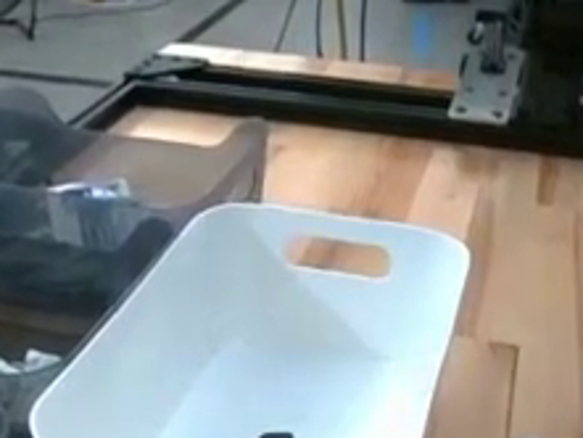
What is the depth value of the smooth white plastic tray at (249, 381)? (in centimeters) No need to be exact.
44 cm
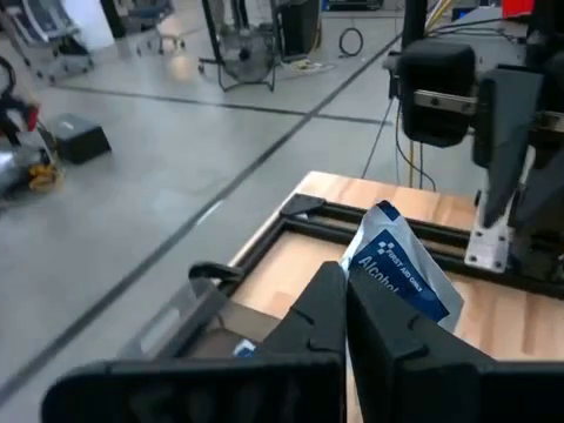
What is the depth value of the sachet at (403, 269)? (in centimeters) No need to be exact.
11 cm
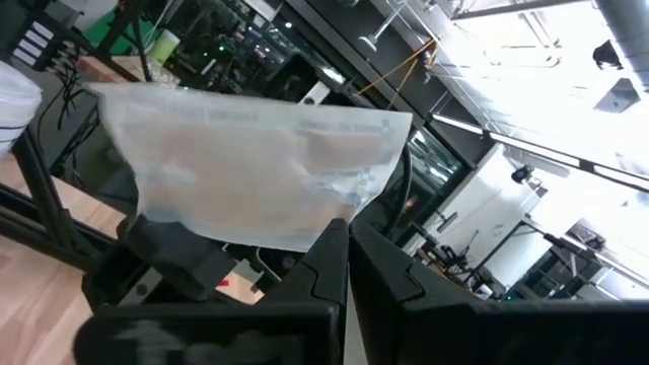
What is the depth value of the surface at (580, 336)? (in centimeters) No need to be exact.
3 cm
